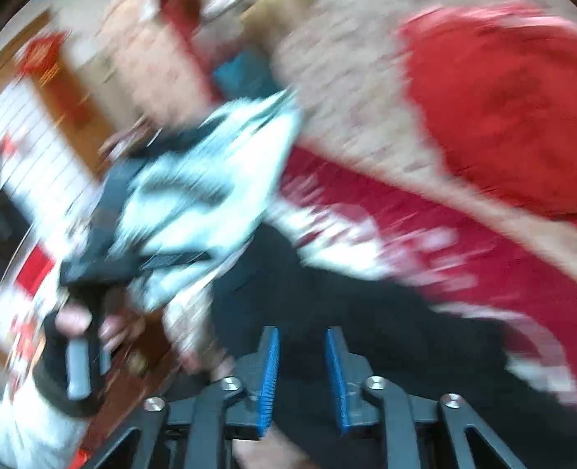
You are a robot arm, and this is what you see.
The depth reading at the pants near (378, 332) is 16.0 cm.
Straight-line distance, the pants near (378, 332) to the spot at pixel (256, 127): 50.1 cm.
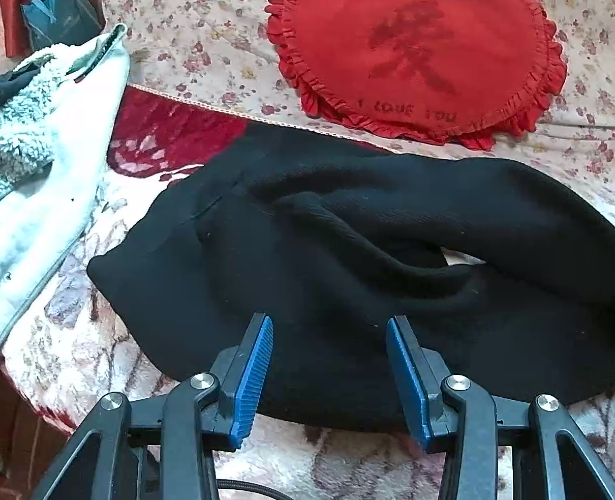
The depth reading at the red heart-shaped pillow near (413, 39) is 30.1 cm.
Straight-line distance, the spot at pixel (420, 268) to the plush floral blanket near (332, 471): 14.0 cm.
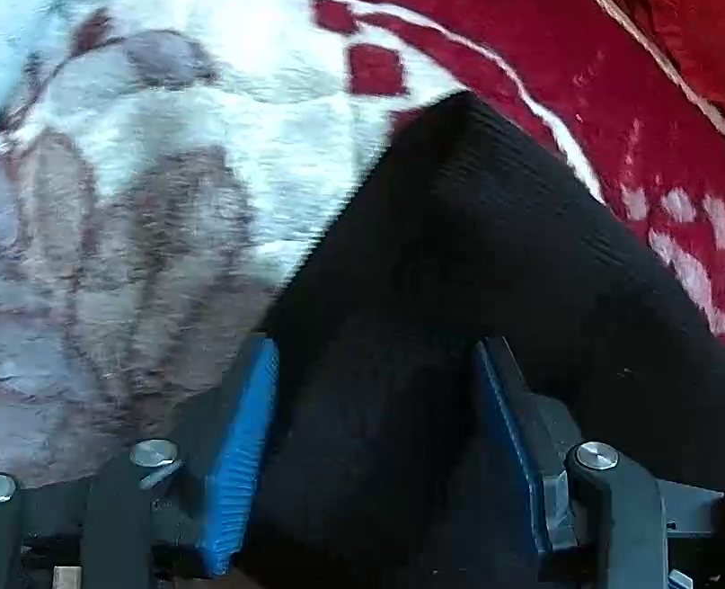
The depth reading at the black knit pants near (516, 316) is 11.6 cm.
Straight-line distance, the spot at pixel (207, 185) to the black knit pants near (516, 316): 8.7 cm.
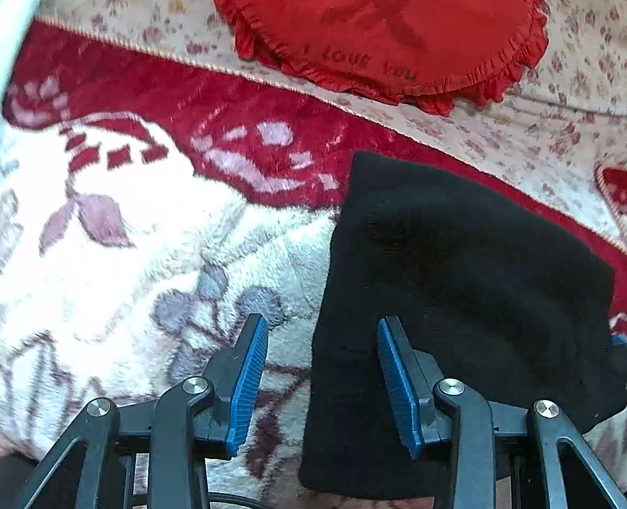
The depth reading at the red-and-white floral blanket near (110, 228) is 17.8 cm.
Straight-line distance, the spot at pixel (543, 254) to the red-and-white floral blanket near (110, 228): 24.7 cm.
